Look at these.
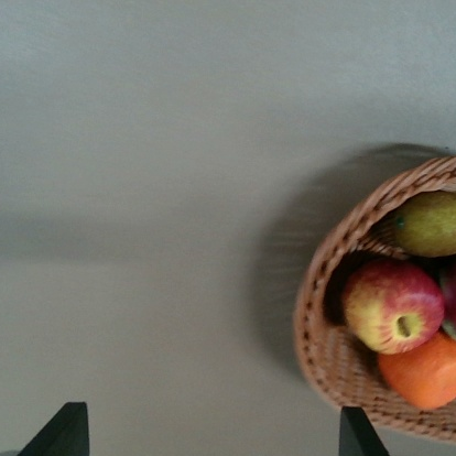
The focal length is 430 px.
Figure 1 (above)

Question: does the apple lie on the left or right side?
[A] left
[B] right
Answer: [B]

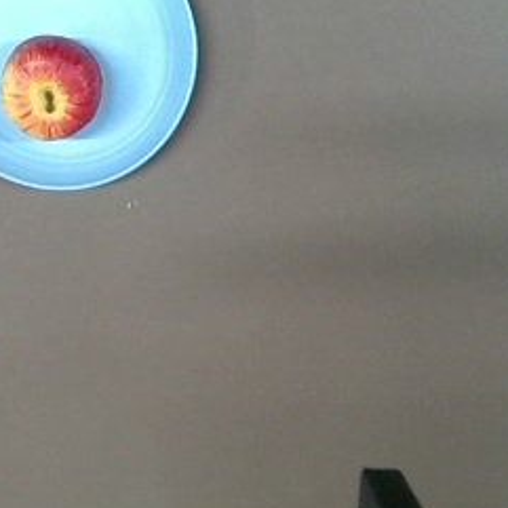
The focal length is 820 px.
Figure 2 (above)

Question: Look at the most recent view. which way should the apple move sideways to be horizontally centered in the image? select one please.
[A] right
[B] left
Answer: [A]

